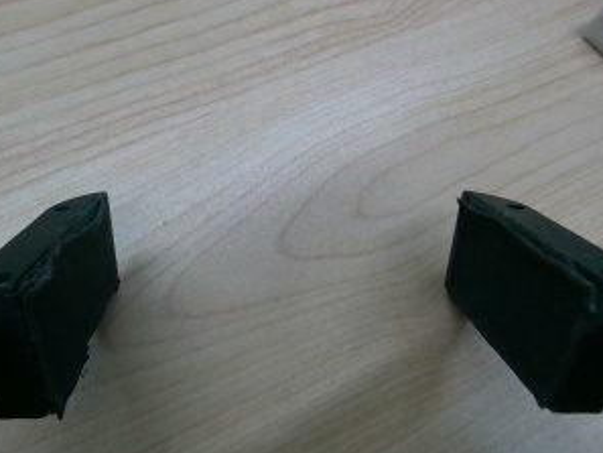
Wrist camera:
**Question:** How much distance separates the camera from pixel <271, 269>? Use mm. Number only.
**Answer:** 105

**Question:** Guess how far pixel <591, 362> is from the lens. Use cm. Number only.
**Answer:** 6.9

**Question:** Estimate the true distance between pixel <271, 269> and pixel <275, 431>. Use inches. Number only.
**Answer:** 1.4

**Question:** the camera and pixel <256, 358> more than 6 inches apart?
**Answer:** no

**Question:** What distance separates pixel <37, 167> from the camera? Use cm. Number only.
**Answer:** 10.9

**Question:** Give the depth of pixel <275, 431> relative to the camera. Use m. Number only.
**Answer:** 0.090

